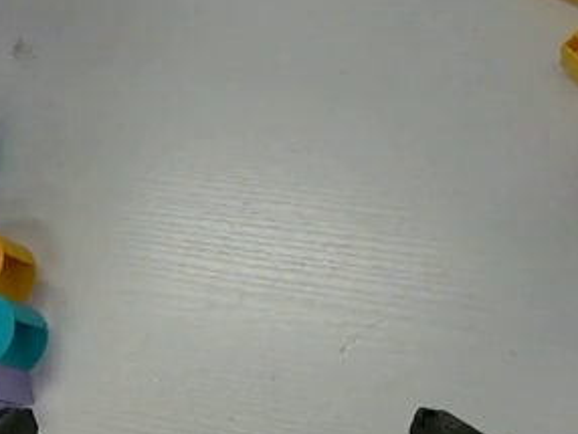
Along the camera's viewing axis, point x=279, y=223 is 0.398 meters out.
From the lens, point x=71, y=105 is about 0.457 meters away.
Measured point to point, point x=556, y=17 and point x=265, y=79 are 0.141 meters apart.
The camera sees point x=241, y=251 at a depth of 0.399 meters.
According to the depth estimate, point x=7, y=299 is 0.396 meters from the camera.
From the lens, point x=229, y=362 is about 0.382 meters away.
